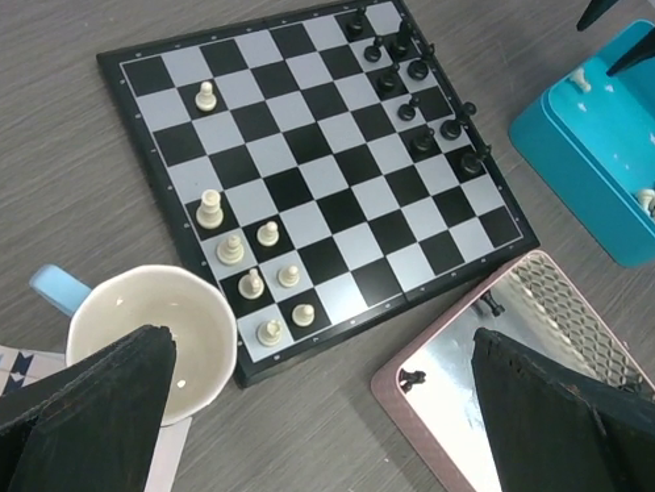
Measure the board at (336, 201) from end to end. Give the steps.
Physical size ≈ 27.7 cm
Edges: (253, 21), (389, 316)
Apparent size = √((389 - 253)² + (316 - 21)²) = 325 px
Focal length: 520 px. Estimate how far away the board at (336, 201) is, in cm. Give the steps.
Depth = focal length · physical size / apparent size = 520 · 27.7 / 325 = 44.3 cm
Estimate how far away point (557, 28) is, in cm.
55.8
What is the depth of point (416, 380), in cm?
39.3
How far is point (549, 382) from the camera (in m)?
0.101
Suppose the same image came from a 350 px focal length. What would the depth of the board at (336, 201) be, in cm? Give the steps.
Depth = focal length · physical size / apparent size = 350 · 27.7 / 325 = 29.8 cm
